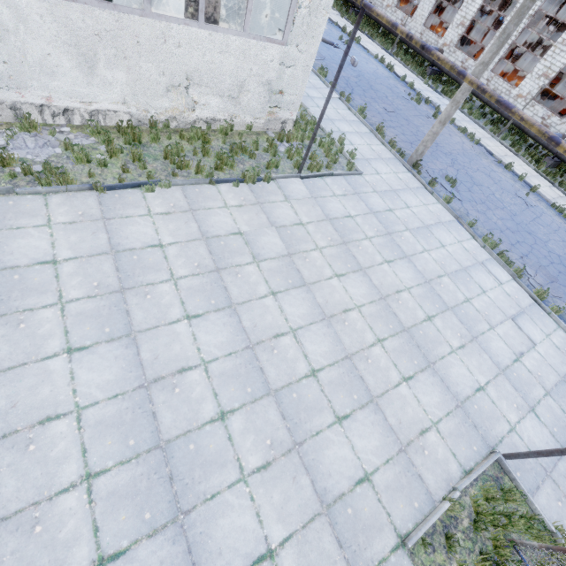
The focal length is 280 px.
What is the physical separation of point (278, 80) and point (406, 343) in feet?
30.5

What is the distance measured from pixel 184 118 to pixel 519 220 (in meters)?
15.0

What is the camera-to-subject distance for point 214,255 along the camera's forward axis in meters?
6.86

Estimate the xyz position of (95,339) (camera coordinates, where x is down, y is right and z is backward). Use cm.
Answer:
(100, -333, -504)

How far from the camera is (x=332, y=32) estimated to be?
23.0m

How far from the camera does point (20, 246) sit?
220 inches

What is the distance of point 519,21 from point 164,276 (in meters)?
13.3

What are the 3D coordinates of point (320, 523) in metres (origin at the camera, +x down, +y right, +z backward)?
(3.82, 0.60, -4.50)

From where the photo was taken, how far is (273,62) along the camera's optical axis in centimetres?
902

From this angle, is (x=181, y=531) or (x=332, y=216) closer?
(x=181, y=531)

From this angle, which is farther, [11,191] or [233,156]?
[233,156]

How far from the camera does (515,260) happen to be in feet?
36.0

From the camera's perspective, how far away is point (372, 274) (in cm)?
813

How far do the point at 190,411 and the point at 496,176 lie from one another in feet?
61.9

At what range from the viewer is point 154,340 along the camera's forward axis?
5.31 metres

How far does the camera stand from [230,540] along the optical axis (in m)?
4.07

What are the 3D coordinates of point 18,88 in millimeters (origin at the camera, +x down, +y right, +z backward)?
(-4727, -6449, -6891)

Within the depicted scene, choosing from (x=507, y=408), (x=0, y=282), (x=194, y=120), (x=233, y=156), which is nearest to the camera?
(x=0, y=282)

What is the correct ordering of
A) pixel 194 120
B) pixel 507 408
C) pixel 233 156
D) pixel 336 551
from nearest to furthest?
pixel 336 551 → pixel 507 408 → pixel 233 156 → pixel 194 120

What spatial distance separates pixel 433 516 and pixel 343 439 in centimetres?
189

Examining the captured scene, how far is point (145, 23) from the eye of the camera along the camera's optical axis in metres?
6.96

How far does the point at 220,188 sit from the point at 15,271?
5.05 meters

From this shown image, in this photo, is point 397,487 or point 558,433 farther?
point 558,433
